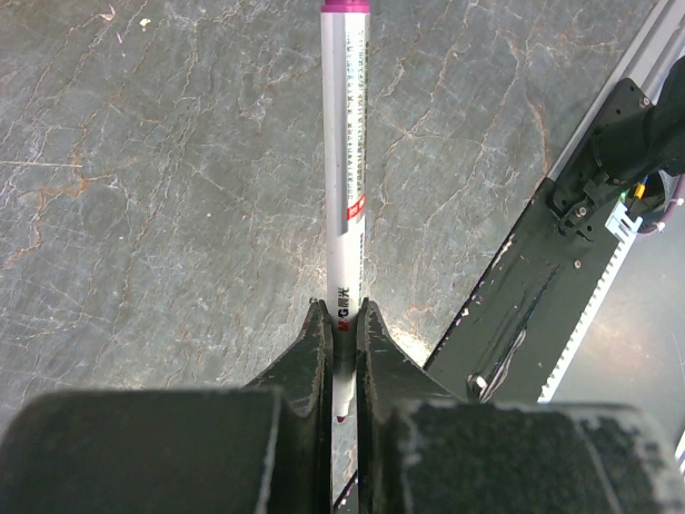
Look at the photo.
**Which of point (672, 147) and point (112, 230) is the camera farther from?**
point (672, 147)

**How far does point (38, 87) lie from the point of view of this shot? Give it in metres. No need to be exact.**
0.31

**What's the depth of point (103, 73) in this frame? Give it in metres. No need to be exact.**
0.32

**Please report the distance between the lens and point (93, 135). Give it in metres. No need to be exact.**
0.32

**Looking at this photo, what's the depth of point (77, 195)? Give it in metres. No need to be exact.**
0.31

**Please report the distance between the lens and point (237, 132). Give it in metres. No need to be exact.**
0.35

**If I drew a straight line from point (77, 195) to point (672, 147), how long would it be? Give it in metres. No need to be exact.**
0.48

